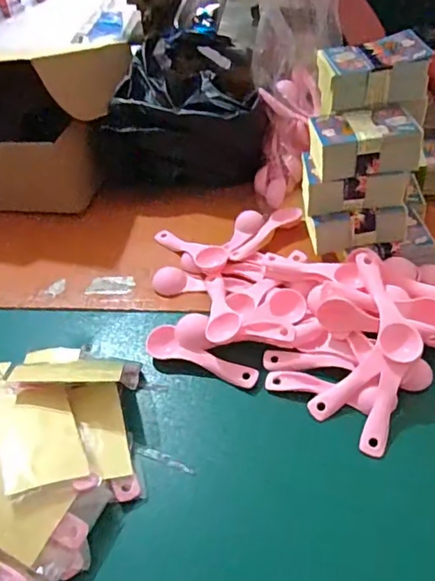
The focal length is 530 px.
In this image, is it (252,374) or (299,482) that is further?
(252,374)

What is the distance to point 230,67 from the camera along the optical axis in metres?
0.79

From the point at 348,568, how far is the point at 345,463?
7.6 centimetres

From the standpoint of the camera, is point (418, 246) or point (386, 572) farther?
point (418, 246)

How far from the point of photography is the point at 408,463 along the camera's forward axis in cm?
43.1

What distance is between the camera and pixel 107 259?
2.052ft

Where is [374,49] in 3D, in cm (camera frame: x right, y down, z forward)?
(15.3, -23.5, 51.6)

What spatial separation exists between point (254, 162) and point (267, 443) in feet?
1.15

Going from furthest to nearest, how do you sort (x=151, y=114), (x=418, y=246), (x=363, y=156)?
(x=151, y=114), (x=418, y=246), (x=363, y=156)

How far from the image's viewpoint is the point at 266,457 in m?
0.45

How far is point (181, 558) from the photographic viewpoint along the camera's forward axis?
412 millimetres

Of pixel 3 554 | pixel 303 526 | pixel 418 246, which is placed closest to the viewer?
pixel 3 554

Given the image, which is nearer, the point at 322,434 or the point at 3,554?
the point at 3,554

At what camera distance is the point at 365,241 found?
536 millimetres

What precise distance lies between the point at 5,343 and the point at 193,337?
193mm

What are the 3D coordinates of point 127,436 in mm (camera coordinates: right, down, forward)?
(-77, 125, 461)

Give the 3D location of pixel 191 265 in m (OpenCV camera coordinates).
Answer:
(-0.029, -0.028, 0.591)

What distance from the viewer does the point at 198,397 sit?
49.4cm

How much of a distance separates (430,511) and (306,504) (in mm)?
94

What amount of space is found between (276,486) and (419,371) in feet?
0.51

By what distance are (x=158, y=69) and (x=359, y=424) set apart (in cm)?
48.6

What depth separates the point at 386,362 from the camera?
17.79 inches

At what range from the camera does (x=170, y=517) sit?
1.392 feet
